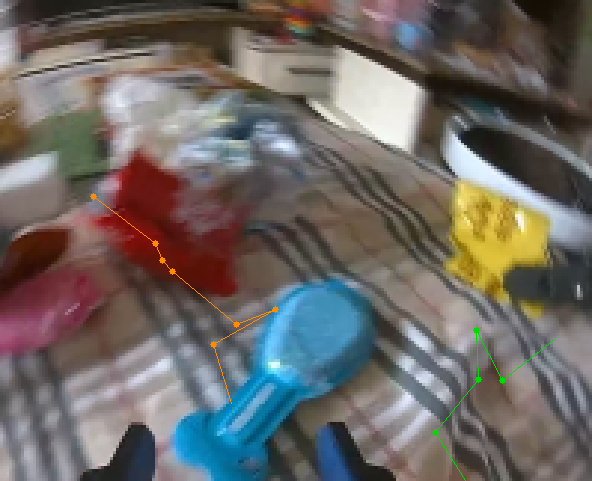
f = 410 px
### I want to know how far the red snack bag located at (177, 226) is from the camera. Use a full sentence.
Relative to the camera, the red snack bag located at (177, 226) sits at a depth of 6.7in.

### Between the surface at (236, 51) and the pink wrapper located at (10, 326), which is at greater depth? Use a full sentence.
Between the pink wrapper located at (10, 326) and the surface at (236, 51), the one that lies farther from the camera is the surface at (236, 51).

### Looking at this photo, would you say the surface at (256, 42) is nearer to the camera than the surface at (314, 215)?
No.

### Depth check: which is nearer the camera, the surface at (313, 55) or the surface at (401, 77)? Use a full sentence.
Of the surface at (313, 55) and the surface at (401, 77), nearest the camera position is the surface at (401, 77).

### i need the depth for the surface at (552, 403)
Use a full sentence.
In this image, the depth of the surface at (552, 403) is roughly 6.8in.

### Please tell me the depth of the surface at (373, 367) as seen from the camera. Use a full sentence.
The picture puts the surface at (373, 367) at a depth of 6.9in.

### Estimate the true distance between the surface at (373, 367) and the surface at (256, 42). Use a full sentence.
The estimated distance from the surface at (256, 42) to the surface at (373, 367) is 68.6in.

